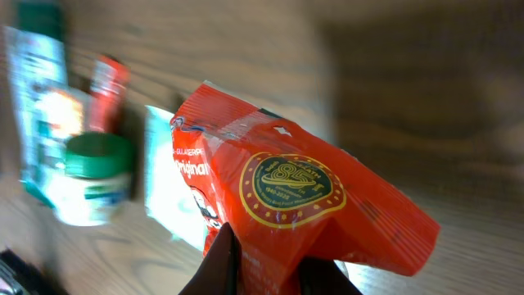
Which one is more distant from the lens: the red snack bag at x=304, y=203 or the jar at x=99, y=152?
jar

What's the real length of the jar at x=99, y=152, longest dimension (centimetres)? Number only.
9.9

